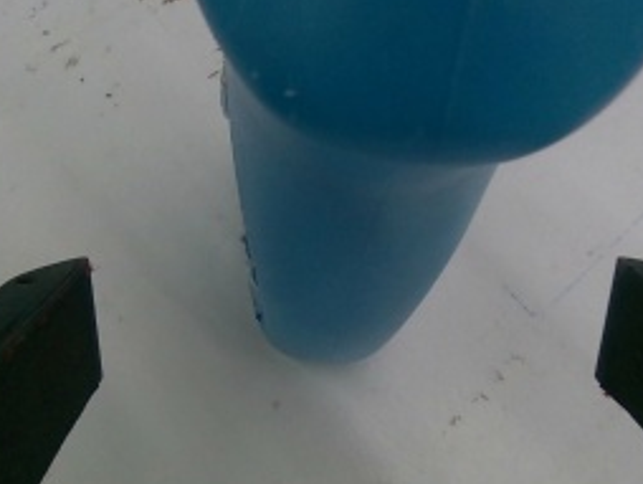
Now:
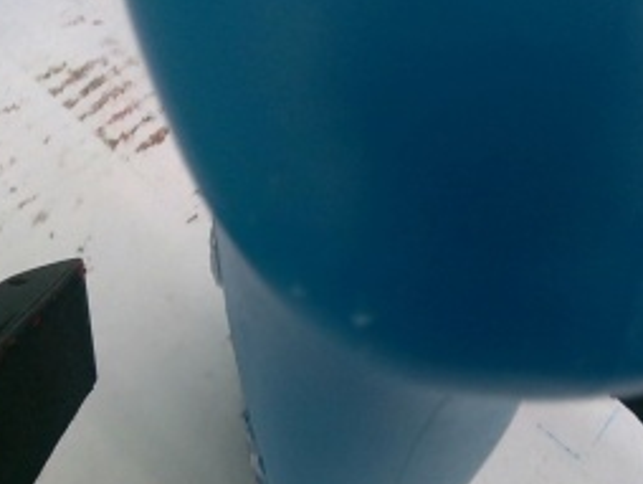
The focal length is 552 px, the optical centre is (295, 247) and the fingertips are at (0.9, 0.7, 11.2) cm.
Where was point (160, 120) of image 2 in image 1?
out of view
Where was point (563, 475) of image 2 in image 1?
[517, 328]
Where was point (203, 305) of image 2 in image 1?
[218, 154]
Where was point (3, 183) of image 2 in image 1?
[36, 25]
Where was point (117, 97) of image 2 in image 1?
out of view
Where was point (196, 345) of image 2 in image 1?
[210, 191]
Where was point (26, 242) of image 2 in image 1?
[59, 84]
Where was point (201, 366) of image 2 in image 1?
[213, 208]
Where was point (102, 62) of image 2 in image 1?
out of view
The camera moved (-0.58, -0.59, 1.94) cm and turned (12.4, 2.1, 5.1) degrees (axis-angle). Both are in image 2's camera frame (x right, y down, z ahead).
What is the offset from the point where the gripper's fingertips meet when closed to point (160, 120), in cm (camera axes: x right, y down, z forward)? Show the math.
Match in image 1: out of view, so can't triangulate
Depth ≈ 23.3 cm
Right of the camera = (x − centre x) × depth / focal length = (160 − 295) × 23.3 / 552 = -5.7 cm
Down from the camera = (y − centre y) × depth / focal length = (120 − 247) × 23.3 / 552 = -5.4 cm
From the fingertips = (right, down, depth) − fingertips = (-5.7, -5.4, 23.3) − (0.9, 0.7, 11.2) = (-6.6, -6.1, 12.1) cm
Between the fingers? no
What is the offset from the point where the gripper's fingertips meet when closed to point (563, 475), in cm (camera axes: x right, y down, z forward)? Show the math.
Match in image 1: (517, 328)
Lens distortion: small
With the camera's turn undone = (517, 328) rotated by (-12.4, -2.1, -5.1) degrees = (517, 433)
Shift in x = 517 − 563 = -46 px
Pixels from centre = 517 − 295 = 222 px
Depth = (focal length × move right − pixels from centre × move ahead) / shift = (552 × (-0.58) − 222 × 1.94) / (-46) = (-320.16 − 430.68) / (-46) = -750.84 / (-46) = 16.3 cm
Right of the camera = (x − centre x) × depth / focal length = (563 − 295) × 16.3 / 552 = 7.9 cm
Down from the camera = (y − centre y) × depth / focal length = (475 − 247) × 16.3 / 552 = 6.7 cm
From the fingertips = (right, down, depth) − fingertips = (7.9, 6.7, 16.3) − (0.9, 0.7, 11.2) = (7.0, 6.0, 5.1) cm
Between the fingers? no
